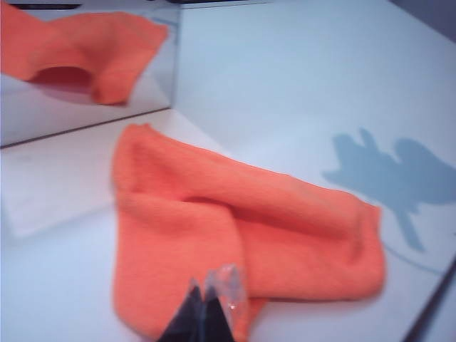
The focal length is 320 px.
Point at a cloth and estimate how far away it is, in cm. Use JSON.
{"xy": [198, 210], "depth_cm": 28.1}
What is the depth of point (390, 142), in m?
0.490
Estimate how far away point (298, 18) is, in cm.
69.0
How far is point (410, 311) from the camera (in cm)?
31.4
